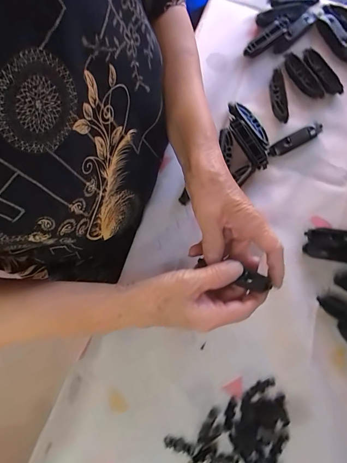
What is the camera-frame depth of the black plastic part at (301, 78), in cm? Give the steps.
Opposite edges: (286, 54), (321, 98)
True size across the view ≈ 8.0 cm
Size in the image = √((321 - 286)² + (98 - 54)²) = 56 px
Focal length ≈ 310 px
Distance from the camera = focal length · true size / size in the image = 310 · 8.0 / 56 = 44.3 cm
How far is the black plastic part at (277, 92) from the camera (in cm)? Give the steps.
Opposite edges: (275, 68), (285, 123)
True size across the view ≈ 7.9 cm
Size in the image = √((285 - 275)² + (123 - 68)²) = 56 px
Distance from the camera = focal length · true size / size in the image = 310 · 7.9 / 56 = 43.7 cm
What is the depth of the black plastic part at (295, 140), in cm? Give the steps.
Opposite edges: (267, 154), (322, 126)
True size across the view ≈ 8.4 cm
Size in the image = √((322 - 267)² + (154 - 126)²) = 62 px
Distance from the camera = focal length · true size / size in the image = 310 · 8.4 / 62 = 42.0 cm
